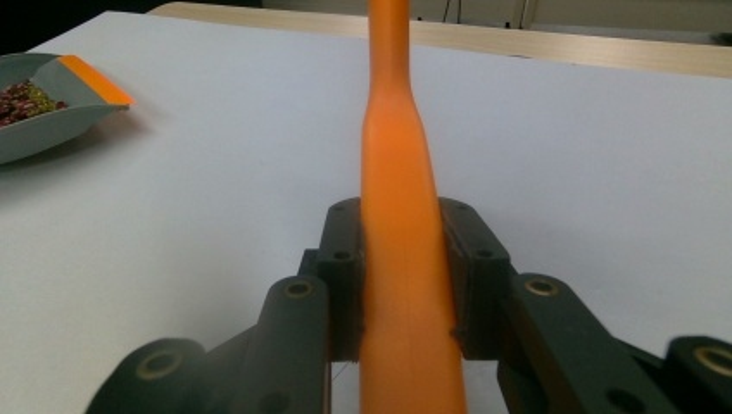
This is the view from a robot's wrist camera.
the point at (123, 211) range from camera: 24.2 centimetres
the point at (620, 290) range from camera: 17.3 centimetres
the point at (151, 190) range from camera: 25.2 centimetres
the point at (675, 254) range from camera: 18.3 centimetres
the point at (579, 107) range from camera: 26.8 centimetres
the point at (94, 338) range from camera: 18.2 centimetres
the point at (366, 42) camera distance: 37.2 centimetres
